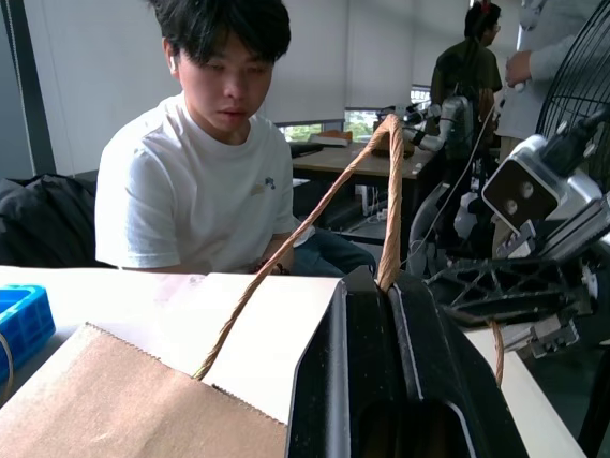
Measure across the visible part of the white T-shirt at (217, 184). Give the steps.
Real size ≈ 41.1 cm
Edge pixels: (98, 177), (292, 190)
Size in the image = √((292 - 98)² + (190 - 177)²) = 194 px
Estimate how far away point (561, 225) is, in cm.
21.3
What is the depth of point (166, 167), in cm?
78.8
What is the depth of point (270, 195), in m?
0.963
